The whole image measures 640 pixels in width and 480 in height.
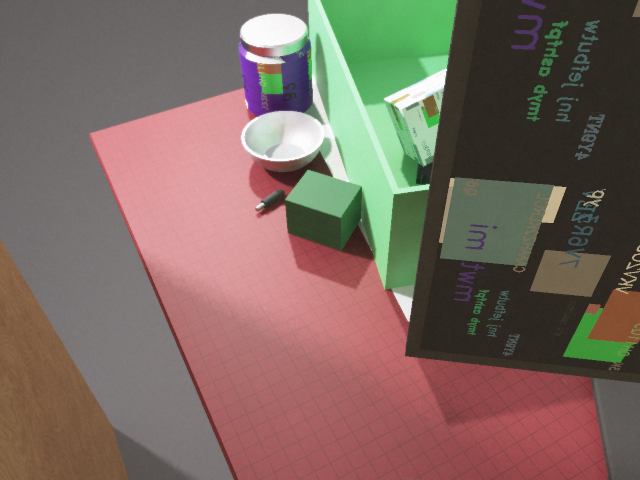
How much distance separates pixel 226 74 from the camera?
2063mm

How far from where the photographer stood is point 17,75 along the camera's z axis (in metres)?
2.089

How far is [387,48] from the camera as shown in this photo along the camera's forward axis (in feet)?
2.695

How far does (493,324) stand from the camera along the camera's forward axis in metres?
0.371

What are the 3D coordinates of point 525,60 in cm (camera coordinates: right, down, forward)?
(8.4, -7.3, 24.2)

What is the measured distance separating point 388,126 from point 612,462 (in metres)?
0.440

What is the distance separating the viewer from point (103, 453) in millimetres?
935

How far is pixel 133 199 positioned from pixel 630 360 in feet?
1.637

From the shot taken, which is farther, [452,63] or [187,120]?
[187,120]

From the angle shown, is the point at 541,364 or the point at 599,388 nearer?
the point at 541,364

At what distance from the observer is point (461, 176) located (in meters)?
0.290

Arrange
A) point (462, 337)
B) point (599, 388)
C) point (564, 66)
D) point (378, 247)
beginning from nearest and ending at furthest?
point (564, 66)
point (462, 337)
point (599, 388)
point (378, 247)

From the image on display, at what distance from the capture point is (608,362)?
382 millimetres

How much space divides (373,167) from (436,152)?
245mm

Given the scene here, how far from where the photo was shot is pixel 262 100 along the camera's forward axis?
0.719 meters

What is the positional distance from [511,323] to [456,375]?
0.139 m

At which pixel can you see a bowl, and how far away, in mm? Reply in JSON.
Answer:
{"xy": [283, 140], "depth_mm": 706}

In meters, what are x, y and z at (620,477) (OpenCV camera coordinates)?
(0.213, 0.168, 0.423)

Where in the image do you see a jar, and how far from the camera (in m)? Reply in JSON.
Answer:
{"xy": [276, 64], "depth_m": 0.681}
